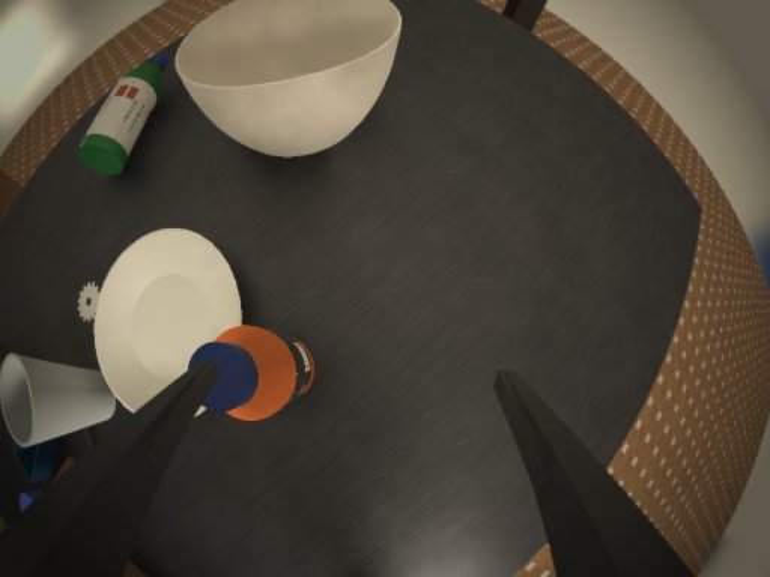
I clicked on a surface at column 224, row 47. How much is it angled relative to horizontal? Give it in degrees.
82

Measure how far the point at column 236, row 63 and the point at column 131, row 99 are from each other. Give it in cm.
13.5

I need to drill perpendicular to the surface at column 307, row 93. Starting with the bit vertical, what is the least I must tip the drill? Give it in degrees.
88

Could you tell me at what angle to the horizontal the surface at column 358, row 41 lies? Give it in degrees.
76

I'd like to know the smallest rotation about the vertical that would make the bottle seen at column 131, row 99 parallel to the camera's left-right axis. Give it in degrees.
87

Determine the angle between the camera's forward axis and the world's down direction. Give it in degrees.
14

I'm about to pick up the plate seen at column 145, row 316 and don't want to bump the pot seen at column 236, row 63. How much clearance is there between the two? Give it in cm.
8.7

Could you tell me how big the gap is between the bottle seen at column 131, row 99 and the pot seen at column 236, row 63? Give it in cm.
11.0

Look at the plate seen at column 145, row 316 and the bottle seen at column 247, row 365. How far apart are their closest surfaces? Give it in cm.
0.5

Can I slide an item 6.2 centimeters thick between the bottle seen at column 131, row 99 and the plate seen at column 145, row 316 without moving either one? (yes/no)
yes

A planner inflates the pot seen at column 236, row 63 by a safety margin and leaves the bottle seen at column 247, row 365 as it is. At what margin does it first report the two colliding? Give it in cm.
14.3

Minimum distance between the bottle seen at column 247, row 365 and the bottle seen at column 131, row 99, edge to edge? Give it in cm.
26.6

